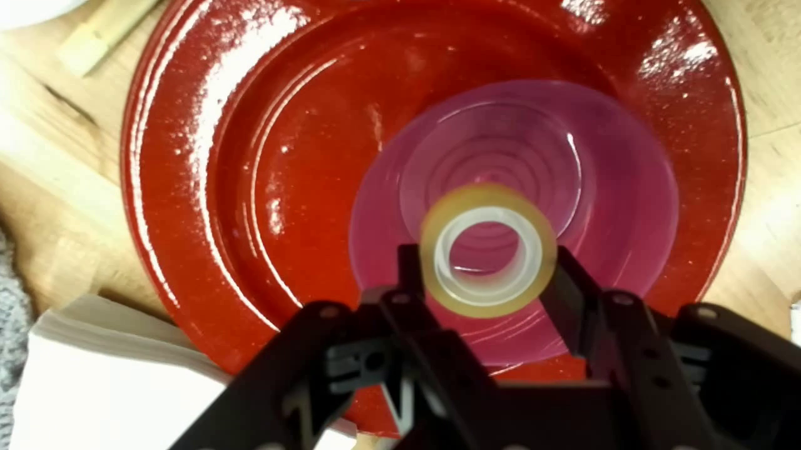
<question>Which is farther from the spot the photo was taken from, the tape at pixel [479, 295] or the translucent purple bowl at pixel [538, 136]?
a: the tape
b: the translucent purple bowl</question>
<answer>b</answer>
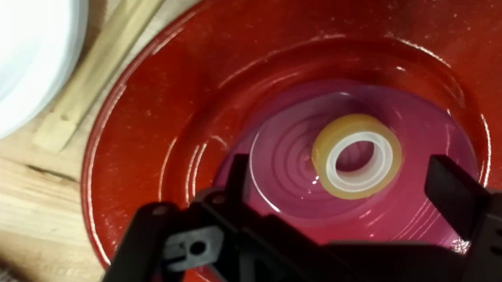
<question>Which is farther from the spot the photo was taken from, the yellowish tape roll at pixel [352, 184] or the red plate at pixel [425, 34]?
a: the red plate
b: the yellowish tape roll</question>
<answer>b</answer>
